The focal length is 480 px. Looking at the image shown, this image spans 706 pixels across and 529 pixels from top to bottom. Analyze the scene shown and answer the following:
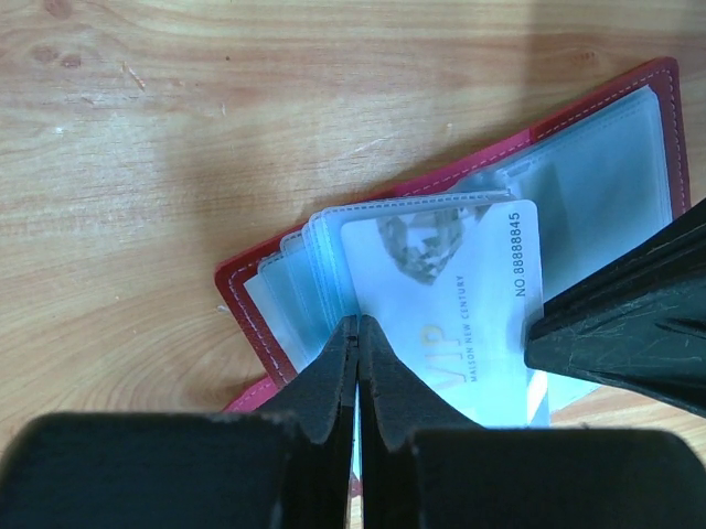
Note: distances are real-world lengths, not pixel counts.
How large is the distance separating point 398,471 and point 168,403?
0.419 ft

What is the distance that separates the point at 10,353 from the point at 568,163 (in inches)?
6.82

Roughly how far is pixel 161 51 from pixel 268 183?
0.134 ft

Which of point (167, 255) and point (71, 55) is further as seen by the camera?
point (167, 255)

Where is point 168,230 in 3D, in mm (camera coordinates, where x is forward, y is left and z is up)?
(131, 50, 9)

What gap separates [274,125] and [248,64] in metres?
0.016

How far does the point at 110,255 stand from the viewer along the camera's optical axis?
130mm

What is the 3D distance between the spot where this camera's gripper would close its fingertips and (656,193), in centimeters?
11.1

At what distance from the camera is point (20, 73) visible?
0.110 metres

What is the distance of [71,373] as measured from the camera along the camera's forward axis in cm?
13.9

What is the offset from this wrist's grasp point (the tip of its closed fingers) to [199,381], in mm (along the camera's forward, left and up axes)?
(1, 50, -18)

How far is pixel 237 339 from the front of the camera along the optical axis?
0.148 meters

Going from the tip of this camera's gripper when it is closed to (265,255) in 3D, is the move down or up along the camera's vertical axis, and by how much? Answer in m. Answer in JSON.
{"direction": "up", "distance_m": 0.022}

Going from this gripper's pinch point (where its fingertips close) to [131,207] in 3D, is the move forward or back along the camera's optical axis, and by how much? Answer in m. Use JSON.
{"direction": "back", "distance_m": 0.023}

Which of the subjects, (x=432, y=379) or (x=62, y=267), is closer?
(x=62, y=267)

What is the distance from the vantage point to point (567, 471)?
31 mm

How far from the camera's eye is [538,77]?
5.55 inches

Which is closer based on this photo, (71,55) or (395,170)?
(71,55)

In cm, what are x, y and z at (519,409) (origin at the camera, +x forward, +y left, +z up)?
(15.1, -5.3, -4.6)

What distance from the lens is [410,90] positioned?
0.133 meters

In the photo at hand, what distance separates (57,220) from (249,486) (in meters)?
0.119

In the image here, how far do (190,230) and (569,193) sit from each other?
0.117 metres

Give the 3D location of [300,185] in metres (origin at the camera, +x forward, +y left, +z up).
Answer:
(0.135, 0.015, 0.022)

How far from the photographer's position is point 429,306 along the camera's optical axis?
0.463ft

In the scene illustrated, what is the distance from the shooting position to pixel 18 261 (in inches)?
4.90
